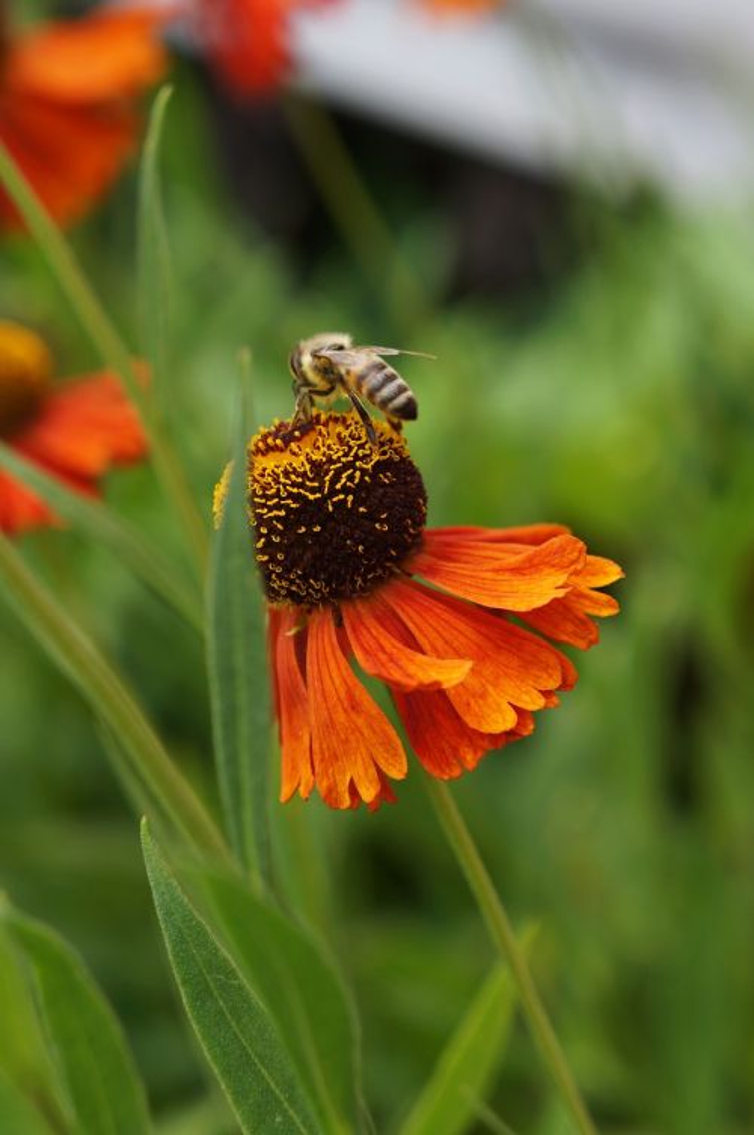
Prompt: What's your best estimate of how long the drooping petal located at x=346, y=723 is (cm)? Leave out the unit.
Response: 1.7

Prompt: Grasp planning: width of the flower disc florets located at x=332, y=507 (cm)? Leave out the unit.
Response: 1.7

